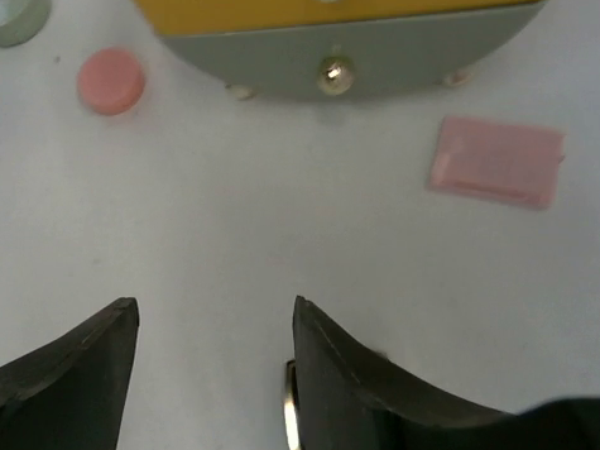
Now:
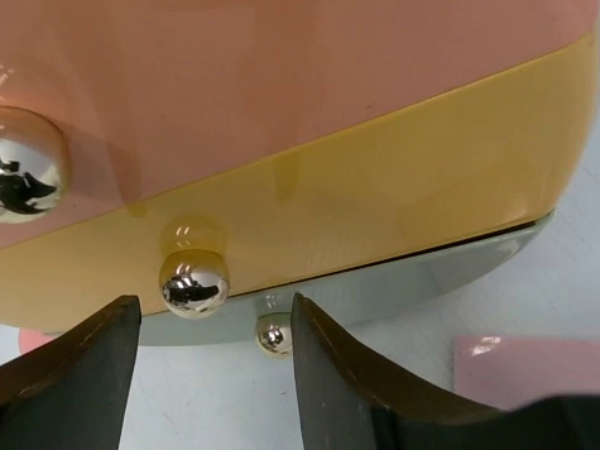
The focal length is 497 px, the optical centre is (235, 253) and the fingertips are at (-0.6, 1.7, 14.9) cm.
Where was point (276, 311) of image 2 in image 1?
[339, 55]
